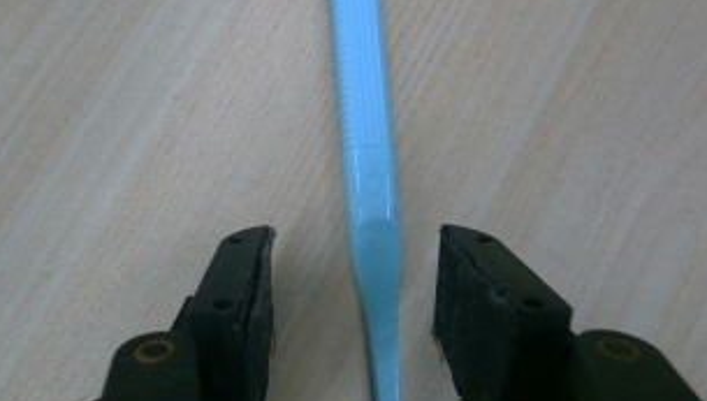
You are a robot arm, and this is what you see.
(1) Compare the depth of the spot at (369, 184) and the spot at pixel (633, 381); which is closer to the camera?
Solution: the spot at pixel (633, 381)
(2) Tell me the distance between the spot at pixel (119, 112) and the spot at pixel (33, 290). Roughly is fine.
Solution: 48mm
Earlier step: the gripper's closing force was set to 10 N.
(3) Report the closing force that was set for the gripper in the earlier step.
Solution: 10 N
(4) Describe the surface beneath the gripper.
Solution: Pale wood-grain surface
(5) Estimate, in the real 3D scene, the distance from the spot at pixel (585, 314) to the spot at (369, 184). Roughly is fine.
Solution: 65mm
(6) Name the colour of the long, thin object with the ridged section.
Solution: Light blue
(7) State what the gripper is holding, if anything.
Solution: The gripper isn't holding anything; its jaws are open on either side of a long, thin object.
